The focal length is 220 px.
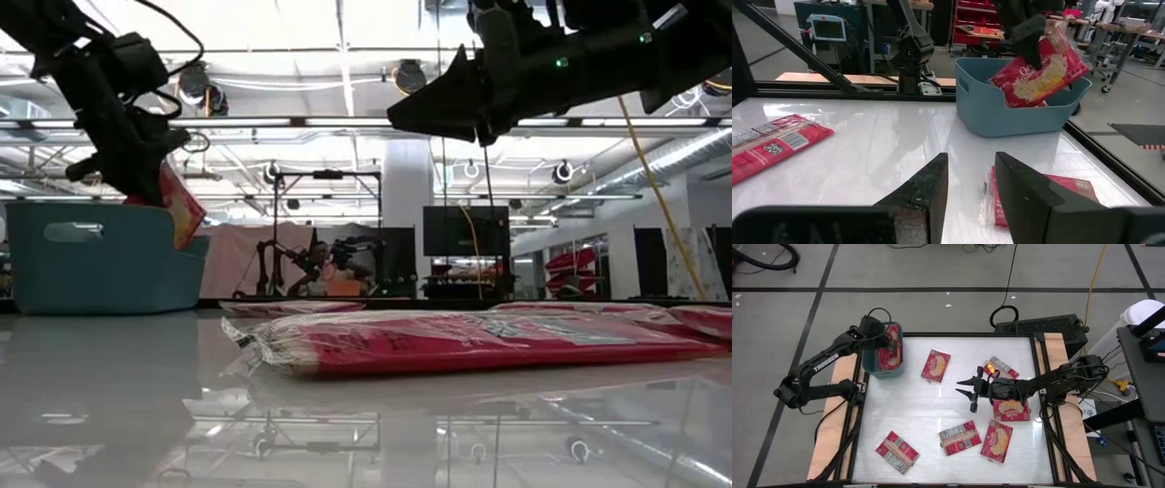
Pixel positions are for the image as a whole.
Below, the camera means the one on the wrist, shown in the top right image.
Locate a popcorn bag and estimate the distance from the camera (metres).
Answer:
[1040, 73], 0.430 metres

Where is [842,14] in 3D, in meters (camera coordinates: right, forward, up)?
(-1.072, 2.180, 1.088)

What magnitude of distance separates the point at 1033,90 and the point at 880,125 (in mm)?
316

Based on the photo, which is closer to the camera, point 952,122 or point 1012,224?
point 1012,224

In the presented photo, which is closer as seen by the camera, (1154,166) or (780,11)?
(1154,166)

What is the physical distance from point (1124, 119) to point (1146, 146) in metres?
0.609

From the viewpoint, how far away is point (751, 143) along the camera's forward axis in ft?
1.080

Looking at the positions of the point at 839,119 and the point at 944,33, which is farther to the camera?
the point at 944,33

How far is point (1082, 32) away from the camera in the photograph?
3.400 metres

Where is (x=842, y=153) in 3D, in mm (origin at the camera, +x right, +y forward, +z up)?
(-175, 358, -49)

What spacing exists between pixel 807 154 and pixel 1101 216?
0.399 metres

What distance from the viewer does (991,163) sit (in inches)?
15.00

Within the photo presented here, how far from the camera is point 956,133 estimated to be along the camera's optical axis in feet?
1.467

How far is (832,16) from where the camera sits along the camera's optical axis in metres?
2.132

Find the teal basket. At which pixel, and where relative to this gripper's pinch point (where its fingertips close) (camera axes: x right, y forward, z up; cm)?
(1015, 112), offset (11.3, 29.9, 3.9)

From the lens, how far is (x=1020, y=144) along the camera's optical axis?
0.442 meters

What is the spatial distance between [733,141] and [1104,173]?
24.05 inches

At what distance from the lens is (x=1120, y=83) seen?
12.946ft

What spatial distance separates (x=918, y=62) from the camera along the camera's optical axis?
0.505 m
